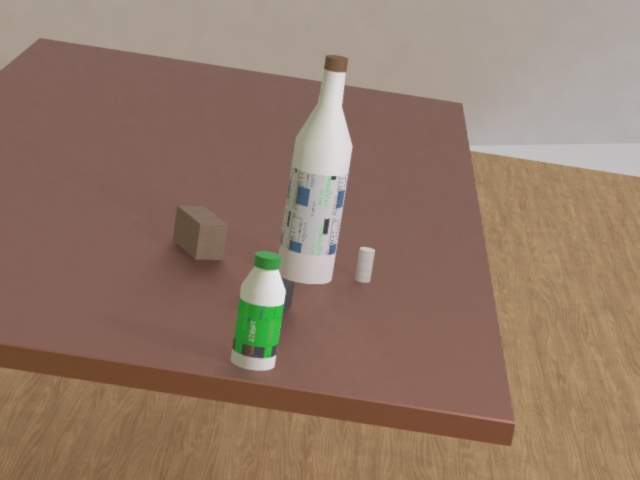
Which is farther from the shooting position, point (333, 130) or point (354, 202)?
point (354, 202)

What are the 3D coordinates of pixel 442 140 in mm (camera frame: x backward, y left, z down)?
(-3504, -231, -188)

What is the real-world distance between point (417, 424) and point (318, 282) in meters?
0.437

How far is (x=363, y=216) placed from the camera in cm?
286.6

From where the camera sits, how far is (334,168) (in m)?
2.440

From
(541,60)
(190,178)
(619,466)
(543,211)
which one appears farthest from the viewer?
(541,60)

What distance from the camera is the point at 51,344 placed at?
6.896ft

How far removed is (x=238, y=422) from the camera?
392.5 centimetres

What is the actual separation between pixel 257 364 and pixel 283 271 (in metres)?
0.383

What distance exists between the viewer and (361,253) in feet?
8.250

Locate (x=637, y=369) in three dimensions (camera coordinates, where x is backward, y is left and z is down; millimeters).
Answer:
(-4680, -800, 326)

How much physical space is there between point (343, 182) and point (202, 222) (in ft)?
0.660

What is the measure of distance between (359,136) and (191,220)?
3.132 feet

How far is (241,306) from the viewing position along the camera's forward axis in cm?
211.2

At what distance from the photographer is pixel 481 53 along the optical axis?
6.909 metres

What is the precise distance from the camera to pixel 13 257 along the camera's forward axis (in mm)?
2397

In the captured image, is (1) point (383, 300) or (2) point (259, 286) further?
(1) point (383, 300)
